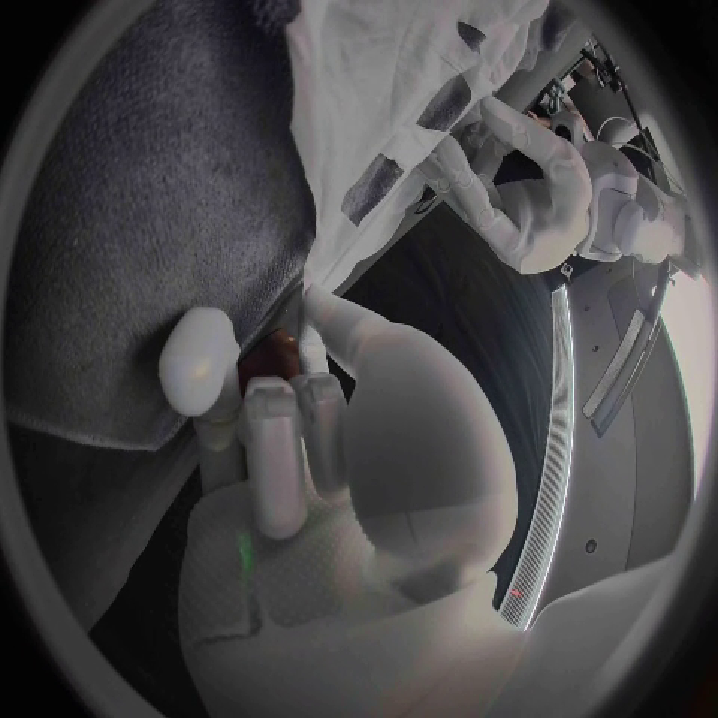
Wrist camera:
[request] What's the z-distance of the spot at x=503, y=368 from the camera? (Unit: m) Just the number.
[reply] 1.051
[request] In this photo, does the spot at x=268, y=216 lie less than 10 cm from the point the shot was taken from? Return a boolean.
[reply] true
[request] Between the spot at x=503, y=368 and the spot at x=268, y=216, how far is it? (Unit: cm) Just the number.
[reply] 138.1
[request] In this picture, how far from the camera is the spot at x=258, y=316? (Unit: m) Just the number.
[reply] 0.113
